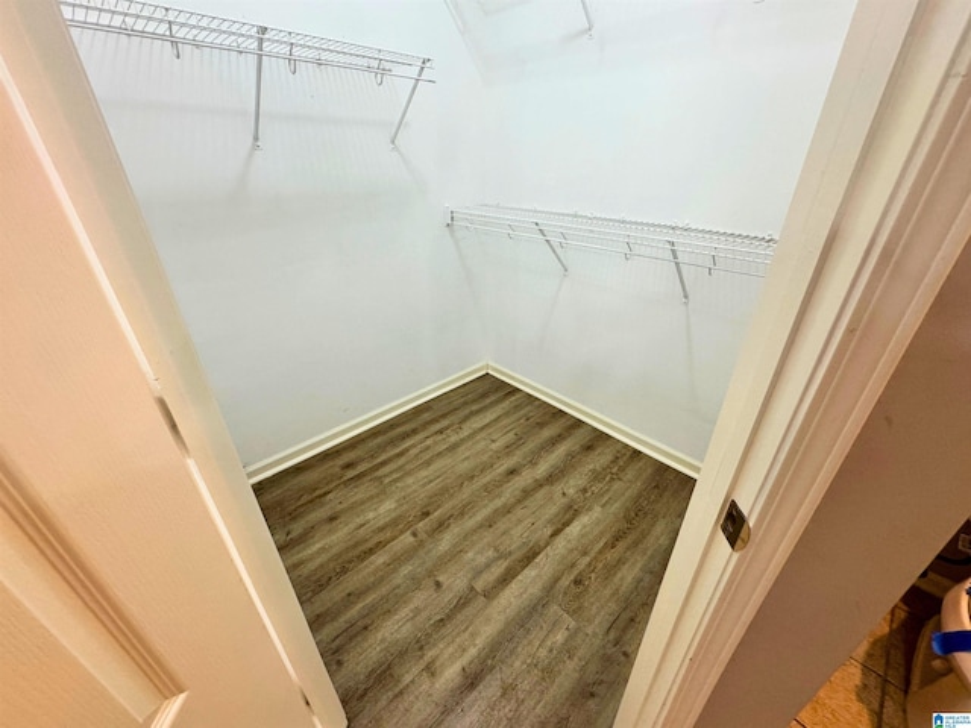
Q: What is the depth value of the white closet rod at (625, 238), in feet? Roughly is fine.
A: approx. 5 ft
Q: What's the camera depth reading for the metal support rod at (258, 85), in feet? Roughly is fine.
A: approx. 4 ft
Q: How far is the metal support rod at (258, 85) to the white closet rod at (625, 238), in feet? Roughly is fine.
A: approx. 4 ft
